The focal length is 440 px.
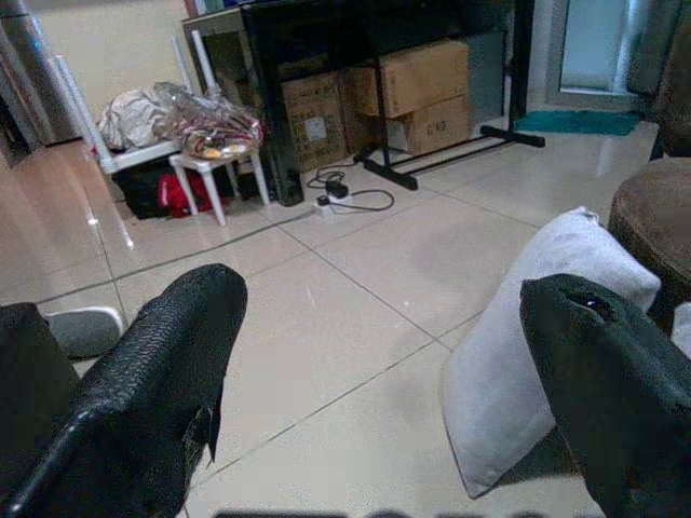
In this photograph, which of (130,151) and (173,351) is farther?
(130,151)

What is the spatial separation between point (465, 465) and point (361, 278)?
603 millimetres

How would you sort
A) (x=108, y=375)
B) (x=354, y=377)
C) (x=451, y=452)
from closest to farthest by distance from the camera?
(x=108, y=375) → (x=451, y=452) → (x=354, y=377)

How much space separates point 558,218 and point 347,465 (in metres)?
0.521

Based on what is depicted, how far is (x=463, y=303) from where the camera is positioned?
103.6 centimetres

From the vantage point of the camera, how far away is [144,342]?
6.7cm

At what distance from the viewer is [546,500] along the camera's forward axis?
0.627 m

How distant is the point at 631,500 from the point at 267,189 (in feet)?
5.573

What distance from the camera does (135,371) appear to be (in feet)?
0.206

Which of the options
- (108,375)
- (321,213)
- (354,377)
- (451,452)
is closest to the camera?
(108,375)

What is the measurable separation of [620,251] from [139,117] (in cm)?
171.3

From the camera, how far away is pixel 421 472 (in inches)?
27.58

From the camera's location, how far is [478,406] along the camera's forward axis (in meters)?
0.645

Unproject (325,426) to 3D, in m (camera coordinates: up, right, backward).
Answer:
(-0.308, -0.048, -0.804)

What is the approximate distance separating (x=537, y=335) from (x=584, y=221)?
612 millimetres

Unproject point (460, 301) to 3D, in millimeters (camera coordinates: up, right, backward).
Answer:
(-103, 256, -1045)

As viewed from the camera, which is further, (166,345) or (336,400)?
(336,400)

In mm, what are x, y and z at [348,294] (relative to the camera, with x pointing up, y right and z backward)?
(-92, -9, -1135)

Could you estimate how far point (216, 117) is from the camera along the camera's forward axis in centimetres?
144.4

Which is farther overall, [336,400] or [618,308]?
[336,400]

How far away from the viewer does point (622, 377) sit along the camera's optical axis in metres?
0.068

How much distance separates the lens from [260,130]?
1.534 metres

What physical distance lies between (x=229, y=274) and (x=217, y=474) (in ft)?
2.561
